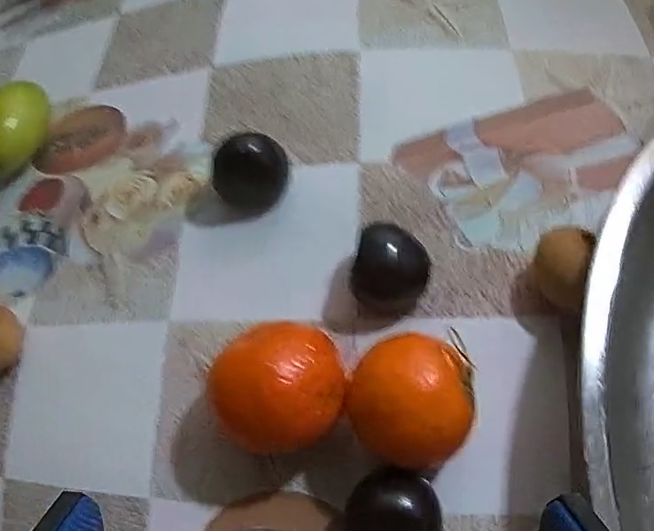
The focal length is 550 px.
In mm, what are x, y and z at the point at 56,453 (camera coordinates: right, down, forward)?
(-99, 65, 171)

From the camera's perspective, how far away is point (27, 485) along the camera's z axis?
167 mm

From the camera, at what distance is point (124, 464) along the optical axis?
0.166m

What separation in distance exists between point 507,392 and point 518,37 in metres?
0.158

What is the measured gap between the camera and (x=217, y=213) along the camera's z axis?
0.203 meters

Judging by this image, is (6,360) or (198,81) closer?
(6,360)

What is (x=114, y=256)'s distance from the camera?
0.203 m

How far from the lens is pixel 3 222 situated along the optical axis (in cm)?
22.4

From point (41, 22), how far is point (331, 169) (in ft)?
0.790

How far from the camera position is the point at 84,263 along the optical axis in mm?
205

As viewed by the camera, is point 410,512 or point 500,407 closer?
point 410,512

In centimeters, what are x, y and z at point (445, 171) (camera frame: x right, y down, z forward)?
(4.3, -3.5, 19.5)

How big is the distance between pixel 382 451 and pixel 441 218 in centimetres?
8.7

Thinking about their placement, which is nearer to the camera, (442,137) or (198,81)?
(442,137)

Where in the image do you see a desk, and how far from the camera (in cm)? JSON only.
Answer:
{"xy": [408, 3], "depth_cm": 23.8}

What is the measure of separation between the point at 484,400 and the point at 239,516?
0.276ft

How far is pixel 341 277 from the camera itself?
0.183 metres

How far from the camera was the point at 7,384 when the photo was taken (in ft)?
0.615
